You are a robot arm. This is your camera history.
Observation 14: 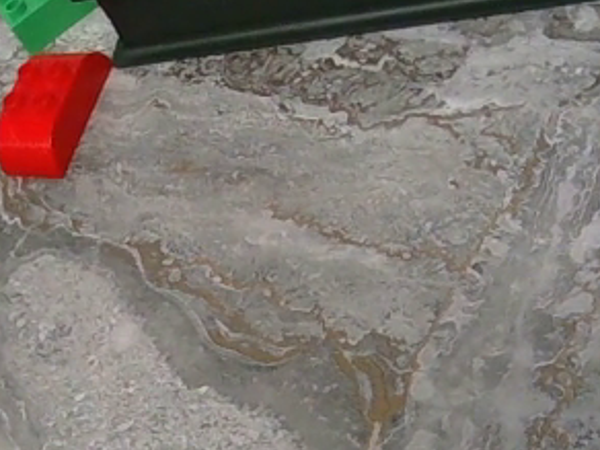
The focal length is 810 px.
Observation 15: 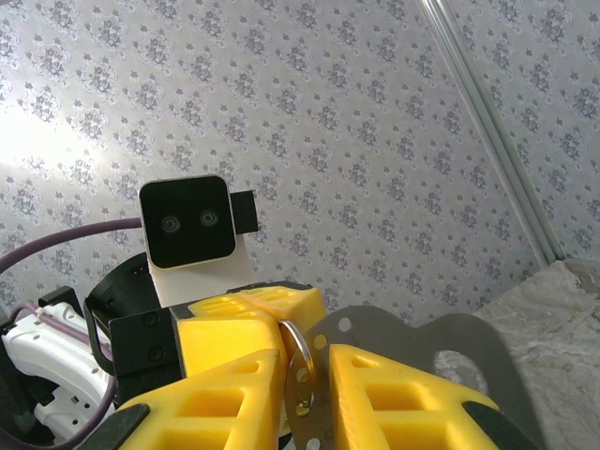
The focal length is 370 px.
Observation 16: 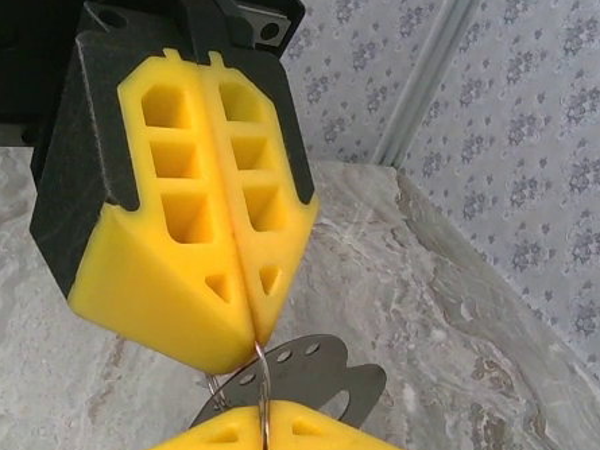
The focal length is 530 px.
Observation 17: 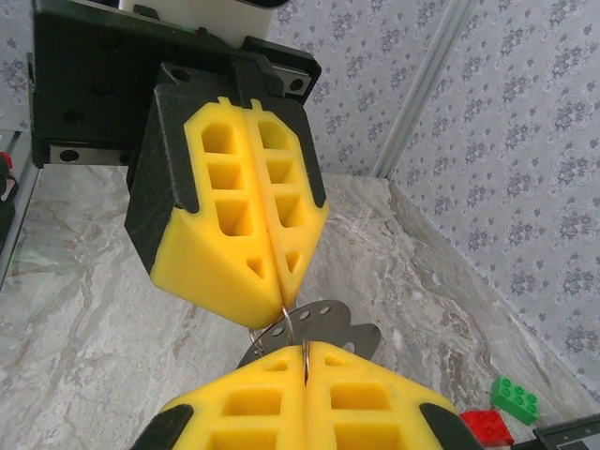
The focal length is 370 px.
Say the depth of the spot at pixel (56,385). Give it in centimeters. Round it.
32 centimeters

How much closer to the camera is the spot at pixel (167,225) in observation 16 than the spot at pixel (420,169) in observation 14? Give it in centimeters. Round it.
18 centimeters

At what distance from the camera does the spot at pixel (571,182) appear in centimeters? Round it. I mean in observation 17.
57 centimeters

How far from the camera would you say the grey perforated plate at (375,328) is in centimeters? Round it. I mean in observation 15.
11 centimeters

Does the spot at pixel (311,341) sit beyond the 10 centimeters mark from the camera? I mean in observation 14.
Yes

